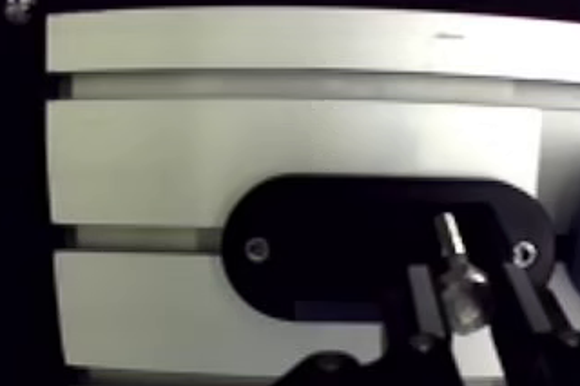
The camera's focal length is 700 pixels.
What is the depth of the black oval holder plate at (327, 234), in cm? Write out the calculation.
Actual span ≈ 10.2 cm
Opposite edges: (222, 248), (553, 248)
Apparent span = 553 − 222 = 331 px
Distance from the camera = focal length × actual span ÷ apparent span = 700 × 10.2 ÷ 331 = 21.6 cm
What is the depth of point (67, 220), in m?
0.217
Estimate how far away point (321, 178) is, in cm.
20.8
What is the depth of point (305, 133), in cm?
21.4
